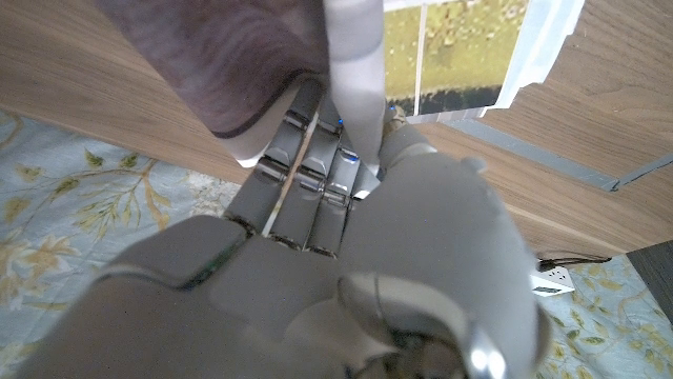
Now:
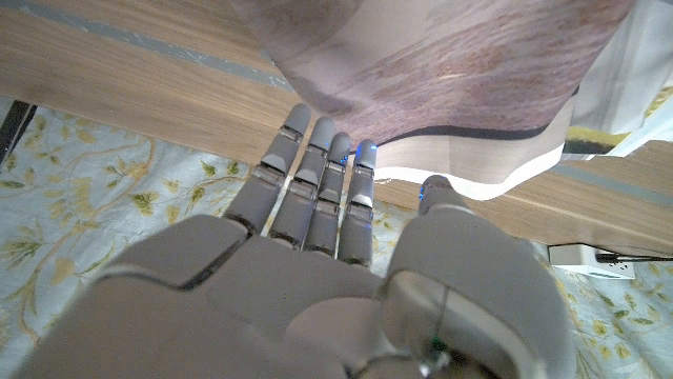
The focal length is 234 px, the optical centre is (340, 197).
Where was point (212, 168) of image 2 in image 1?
[100, 160]
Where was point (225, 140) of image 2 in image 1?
[113, 111]
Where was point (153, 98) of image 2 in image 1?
out of view
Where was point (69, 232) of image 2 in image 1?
out of view
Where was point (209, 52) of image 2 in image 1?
out of view
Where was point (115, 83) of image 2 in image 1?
out of view
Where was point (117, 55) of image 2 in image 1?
out of view
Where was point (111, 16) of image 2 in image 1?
out of view
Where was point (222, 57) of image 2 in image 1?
out of view
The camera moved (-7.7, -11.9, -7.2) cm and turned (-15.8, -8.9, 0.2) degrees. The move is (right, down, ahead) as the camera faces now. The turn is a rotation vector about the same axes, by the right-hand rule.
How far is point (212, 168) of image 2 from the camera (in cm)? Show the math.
Same point in image 1: (100, 160)
Lens distortion: small
Without the rotation = (100, 160) rotated by (15.8, 8.9, -0.2) degrees = (150, 100)
Disparity in y = 100 - 168 = -68 px
Pixels from centre = 100 - 197 = -97 px
Depth = (focal length * move down - pixels from centre * move ahead) / disparity = (234 * (-11.9) - (-97) * (-7.2)) / (-68) = (-2784.6 - 698.4) / (-68) = -3483 / (-68) = 51.2 cm
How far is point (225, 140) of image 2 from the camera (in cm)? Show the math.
Same point in image 1: (113, 111)
Lens distortion: small
Without the rotation = (113, 111) rotated by (15.8, 8.9, -0.2) degrees = (149, 47)
Disparity in y = 47 - 140 = -93 px
Pixels from centre = 47 - 197 = -150 px
Depth = (focal length * move down - pixels from centre * move ahead) / disparity = (234 * (-11.9) - (-150) * (-7.2)) / (-93) = (-2784.6 - 1080) / (-93) = -3864.6 / (-93) = 41.6 cm
